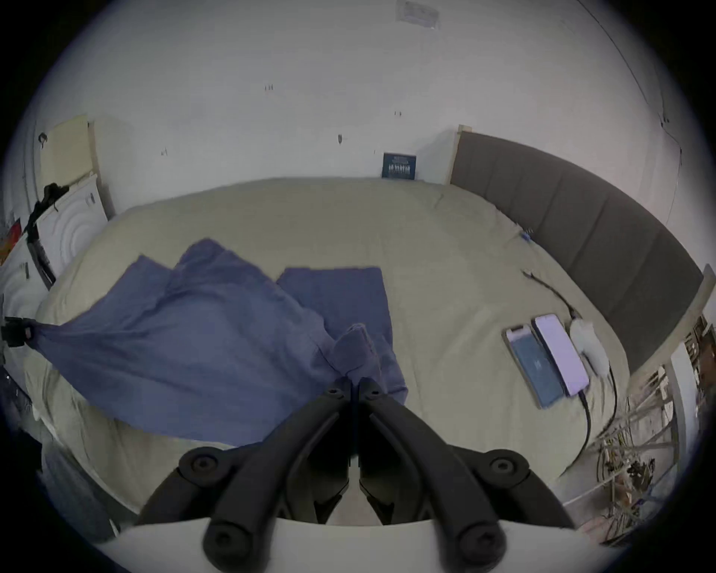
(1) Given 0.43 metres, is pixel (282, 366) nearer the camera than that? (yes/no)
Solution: yes
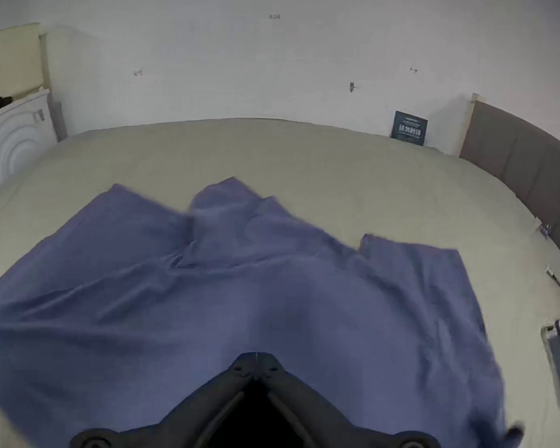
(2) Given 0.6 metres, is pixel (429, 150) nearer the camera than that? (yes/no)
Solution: no
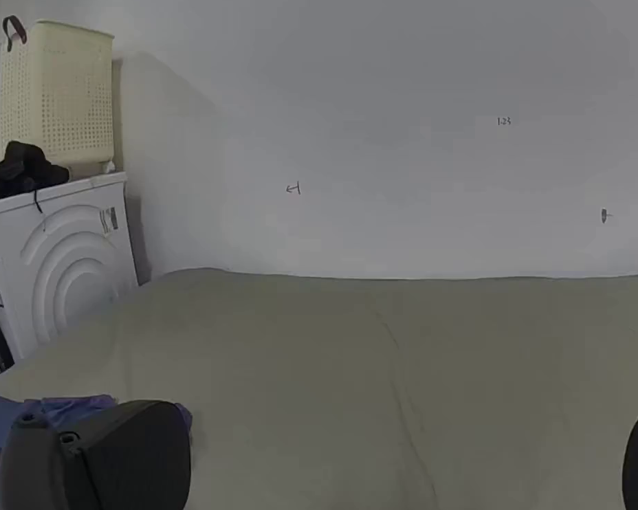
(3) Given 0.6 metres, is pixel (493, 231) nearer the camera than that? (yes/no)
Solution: no
